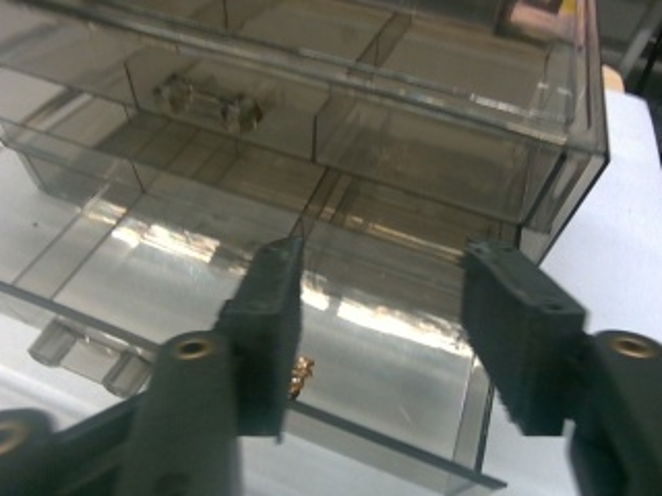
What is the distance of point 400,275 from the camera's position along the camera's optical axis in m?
0.21

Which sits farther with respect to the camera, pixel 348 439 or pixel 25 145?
pixel 25 145

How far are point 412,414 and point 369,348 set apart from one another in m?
0.03

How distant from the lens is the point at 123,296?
19.8 cm

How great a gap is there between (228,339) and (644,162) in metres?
0.33

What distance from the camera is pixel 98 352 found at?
130 mm

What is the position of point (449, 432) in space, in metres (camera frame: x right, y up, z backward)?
(0.045, -0.070, -0.167)

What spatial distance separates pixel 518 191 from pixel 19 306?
0.15m

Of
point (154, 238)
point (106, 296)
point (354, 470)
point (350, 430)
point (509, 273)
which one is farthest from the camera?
point (154, 238)

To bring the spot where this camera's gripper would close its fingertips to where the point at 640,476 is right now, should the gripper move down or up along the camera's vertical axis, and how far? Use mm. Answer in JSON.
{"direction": "down", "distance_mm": 20}

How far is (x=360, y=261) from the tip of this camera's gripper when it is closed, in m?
0.11

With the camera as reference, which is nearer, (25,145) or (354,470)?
(354,470)

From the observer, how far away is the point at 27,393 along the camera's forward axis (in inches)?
6.63

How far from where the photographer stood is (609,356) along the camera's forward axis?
0.07 metres

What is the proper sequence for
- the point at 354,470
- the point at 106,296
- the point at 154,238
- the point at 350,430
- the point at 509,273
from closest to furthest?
the point at 509,273 < the point at 350,430 < the point at 354,470 < the point at 106,296 < the point at 154,238

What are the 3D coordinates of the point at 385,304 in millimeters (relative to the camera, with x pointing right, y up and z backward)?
(25, -26, -203)

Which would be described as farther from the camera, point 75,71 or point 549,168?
point 75,71

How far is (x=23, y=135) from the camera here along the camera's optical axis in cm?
19.6

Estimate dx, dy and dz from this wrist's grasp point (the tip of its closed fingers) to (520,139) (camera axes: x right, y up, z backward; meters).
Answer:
(0.039, 0.035, -0.006)

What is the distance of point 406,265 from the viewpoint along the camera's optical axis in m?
0.22

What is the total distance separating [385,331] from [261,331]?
13.0 centimetres

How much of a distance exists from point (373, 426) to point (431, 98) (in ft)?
0.39

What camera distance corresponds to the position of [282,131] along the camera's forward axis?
14.9cm

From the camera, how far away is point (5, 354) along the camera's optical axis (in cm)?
17.8

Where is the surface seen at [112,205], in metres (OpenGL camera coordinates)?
(-0.112, 0.022, -0.233)

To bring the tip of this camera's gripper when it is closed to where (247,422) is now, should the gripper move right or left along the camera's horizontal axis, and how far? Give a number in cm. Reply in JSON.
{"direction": "left", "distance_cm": 2.5}

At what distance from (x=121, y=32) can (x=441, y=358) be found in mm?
168
